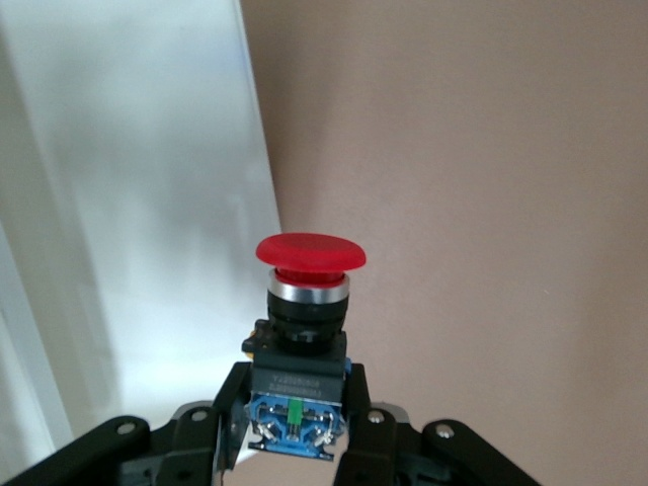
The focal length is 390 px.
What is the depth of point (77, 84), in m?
0.20
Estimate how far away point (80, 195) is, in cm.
20.7
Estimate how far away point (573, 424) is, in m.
0.41
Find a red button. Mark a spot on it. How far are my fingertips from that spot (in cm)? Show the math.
Where the fingertips would meet: pixel (300, 387), depth: about 16.4 cm
Red button: pixel (307, 258), depth: about 12.9 cm
Forward = object depth - fingertip depth = 12.9 - 16.4 = -3.5 cm
Right of the fingertips: about 0.5 cm
Down from the fingertips: about -5.5 cm
Straight-line distance = sqrt(forward^2 + right^2 + down^2) = sqrt((-3.5)^2 + 0.5^2 + (-5.5)^2) = 6.5 cm
